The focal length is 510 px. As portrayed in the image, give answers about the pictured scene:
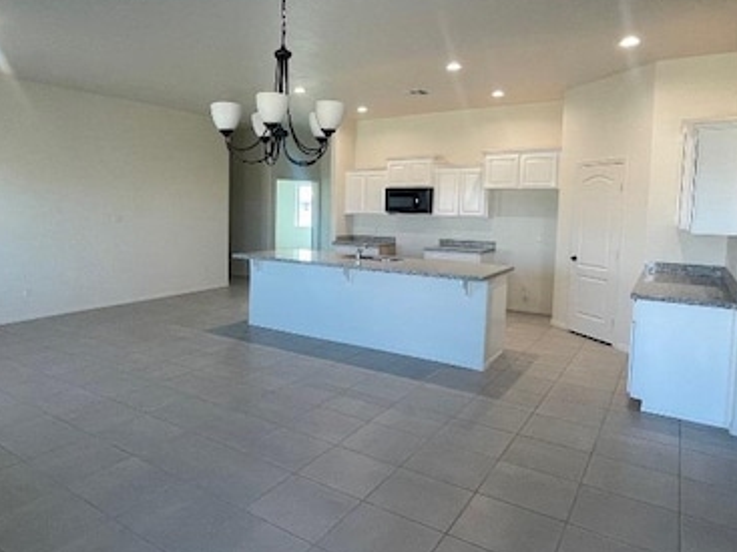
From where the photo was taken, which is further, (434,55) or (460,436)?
(434,55)

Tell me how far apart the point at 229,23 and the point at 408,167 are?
4.40m

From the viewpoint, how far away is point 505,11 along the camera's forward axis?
3809 millimetres

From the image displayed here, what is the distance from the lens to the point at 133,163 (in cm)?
705

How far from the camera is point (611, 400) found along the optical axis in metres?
4.43

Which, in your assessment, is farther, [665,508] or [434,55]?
[434,55]

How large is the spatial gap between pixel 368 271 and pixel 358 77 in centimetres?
222

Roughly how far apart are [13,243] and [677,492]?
670 cm

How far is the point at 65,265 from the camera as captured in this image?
6.34 m

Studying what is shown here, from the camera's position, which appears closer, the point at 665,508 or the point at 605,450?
the point at 665,508

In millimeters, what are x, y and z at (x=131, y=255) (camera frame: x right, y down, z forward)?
(-3591, -317, 7241)

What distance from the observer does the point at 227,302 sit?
766cm

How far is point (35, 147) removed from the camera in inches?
226

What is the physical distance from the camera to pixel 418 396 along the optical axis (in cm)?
425

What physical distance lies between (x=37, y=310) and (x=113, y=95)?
3.07 m

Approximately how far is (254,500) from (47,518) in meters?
0.99

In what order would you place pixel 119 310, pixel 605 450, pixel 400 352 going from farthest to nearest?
1. pixel 119 310
2. pixel 400 352
3. pixel 605 450

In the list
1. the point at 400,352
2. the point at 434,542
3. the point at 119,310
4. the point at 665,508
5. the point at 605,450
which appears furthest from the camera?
the point at 119,310

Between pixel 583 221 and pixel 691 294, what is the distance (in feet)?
7.46

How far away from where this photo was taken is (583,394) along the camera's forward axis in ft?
14.8

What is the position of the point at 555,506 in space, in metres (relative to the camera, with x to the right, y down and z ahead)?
(0.90, 1.15, 2.85)

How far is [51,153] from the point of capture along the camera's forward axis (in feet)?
19.5

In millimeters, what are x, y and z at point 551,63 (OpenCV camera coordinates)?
(1765, -2146, 5298)
